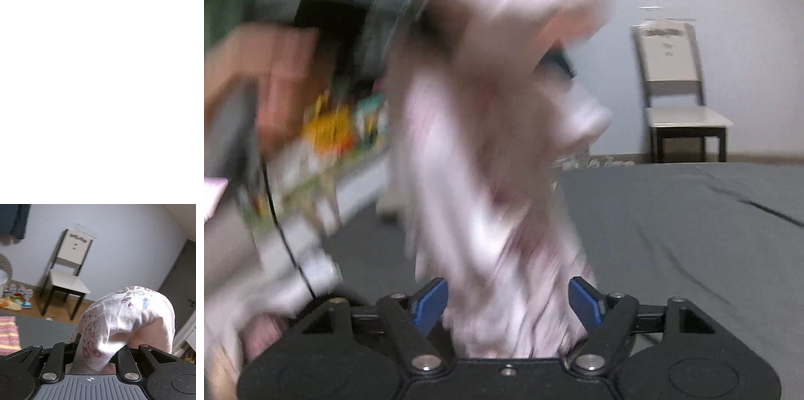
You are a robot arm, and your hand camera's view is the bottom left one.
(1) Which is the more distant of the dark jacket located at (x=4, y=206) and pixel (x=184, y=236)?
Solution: pixel (x=184, y=236)
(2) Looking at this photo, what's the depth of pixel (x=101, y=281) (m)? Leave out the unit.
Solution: 2.04
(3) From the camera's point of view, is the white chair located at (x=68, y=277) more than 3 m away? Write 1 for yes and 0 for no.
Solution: 0
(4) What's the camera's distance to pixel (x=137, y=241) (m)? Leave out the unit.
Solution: 1.87
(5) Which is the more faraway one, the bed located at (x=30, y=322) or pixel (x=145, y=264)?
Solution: pixel (x=145, y=264)
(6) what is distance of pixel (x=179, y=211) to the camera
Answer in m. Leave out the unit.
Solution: 1.46
